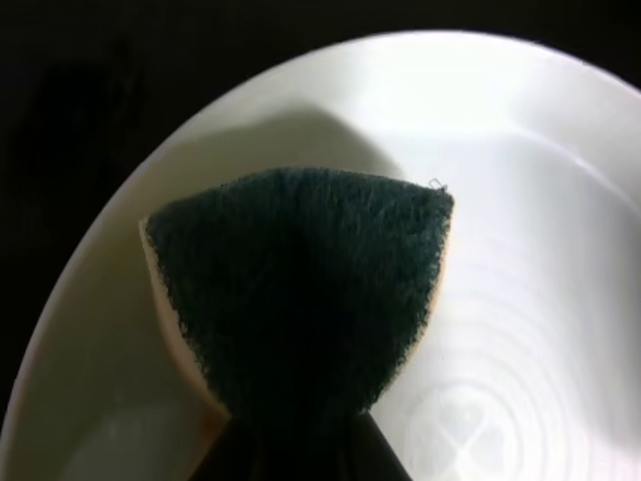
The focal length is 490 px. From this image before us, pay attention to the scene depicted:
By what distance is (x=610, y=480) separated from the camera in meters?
0.129

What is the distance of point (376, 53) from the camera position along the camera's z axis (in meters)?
0.112

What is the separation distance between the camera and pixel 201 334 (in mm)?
76

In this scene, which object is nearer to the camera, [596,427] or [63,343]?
[63,343]

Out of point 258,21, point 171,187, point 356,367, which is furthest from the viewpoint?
point 258,21

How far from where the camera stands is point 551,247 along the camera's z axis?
13.2 cm

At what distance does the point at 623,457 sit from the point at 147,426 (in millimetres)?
122

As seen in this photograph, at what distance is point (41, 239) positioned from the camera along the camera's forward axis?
9.8 centimetres

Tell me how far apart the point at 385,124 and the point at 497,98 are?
0.031 m

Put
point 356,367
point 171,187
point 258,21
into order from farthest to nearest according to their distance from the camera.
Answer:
point 258,21 > point 171,187 > point 356,367

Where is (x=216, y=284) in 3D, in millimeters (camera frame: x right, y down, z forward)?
(-17, 7, 77)

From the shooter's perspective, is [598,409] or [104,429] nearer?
[104,429]

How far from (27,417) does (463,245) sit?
4.06 inches

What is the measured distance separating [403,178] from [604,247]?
0.063 meters

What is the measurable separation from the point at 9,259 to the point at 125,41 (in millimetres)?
54

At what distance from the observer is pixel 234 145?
104mm

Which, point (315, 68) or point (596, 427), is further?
point (596, 427)

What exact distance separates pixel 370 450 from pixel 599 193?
105 millimetres

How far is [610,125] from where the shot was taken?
0.132 m

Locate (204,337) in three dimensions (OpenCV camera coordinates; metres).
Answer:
(-0.018, 0.015, 0.076)

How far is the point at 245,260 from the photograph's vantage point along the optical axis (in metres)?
0.078

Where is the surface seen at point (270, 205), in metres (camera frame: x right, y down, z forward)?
(-0.008, -0.006, 0.079)

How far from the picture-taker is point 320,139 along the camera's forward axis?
0.114 m
